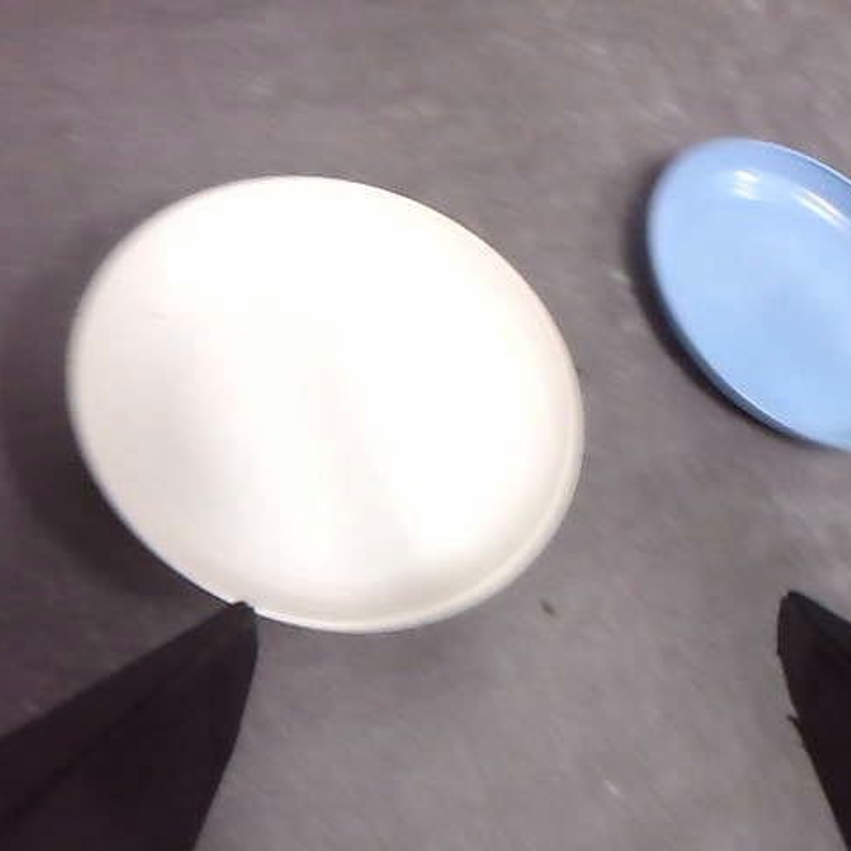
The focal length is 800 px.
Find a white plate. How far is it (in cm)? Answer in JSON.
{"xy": [327, 401], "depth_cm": 34.8}
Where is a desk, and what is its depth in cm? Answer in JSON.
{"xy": [649, 711], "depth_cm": 34.4}
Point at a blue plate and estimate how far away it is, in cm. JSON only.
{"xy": [807, 293], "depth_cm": 48.3}
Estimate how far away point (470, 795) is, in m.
0.305
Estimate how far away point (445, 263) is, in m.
0.382
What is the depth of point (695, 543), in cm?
38.8
